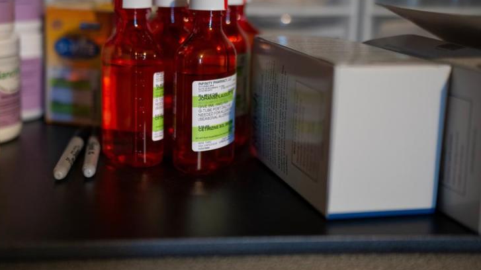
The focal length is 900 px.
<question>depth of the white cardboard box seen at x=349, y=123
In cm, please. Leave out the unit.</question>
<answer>73.7</answer>
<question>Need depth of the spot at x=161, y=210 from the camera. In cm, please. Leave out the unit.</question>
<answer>76.9</answer>
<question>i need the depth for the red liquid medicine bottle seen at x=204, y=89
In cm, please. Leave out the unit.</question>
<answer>81.2</answer>
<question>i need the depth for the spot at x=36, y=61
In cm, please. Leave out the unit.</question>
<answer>104.0</answer>
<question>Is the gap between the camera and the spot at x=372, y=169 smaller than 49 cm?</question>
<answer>No</answer>
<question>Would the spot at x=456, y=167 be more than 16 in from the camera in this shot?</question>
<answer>Yes</answer>
